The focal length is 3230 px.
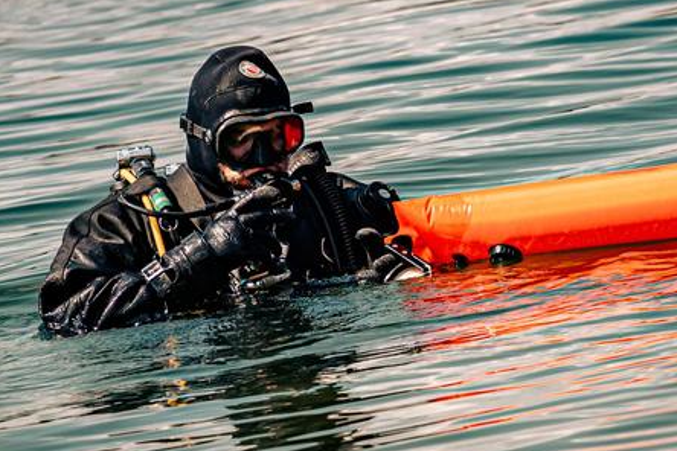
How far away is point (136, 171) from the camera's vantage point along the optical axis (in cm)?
1114

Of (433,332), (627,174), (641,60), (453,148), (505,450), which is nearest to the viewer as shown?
(505,450)

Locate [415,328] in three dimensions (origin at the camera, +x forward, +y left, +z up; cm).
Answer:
(1018, -24, -32)

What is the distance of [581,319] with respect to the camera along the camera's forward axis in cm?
994

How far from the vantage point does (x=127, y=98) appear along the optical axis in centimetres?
2277

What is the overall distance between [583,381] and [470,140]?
909 centimetres

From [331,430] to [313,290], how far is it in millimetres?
2769

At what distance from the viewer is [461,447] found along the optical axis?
7.89m

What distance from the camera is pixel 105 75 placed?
81.9 ft

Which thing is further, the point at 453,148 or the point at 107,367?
the point at 453,148

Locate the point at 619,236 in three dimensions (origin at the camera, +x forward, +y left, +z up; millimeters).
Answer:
(11682, -1018, -41)

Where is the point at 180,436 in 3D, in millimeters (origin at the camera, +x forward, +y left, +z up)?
(8721, 426, -570)

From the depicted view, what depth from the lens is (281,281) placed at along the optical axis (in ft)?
35.7

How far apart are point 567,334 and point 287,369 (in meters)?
0.86

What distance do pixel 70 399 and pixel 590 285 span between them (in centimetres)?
195

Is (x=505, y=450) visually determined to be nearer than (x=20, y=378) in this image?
Yes

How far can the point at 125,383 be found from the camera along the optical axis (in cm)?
992

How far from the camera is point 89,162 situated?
61.9ft

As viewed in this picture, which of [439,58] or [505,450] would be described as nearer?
[505,450]

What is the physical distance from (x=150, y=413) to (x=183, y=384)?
0.50 metres

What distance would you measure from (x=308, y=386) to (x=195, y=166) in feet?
5.89

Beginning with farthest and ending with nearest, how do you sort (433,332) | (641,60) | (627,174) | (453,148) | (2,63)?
1. (2,63)
2. (641,60)
3. (453,148)
4. (627,174)
5. (433,332)

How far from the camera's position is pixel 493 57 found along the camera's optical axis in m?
22.3
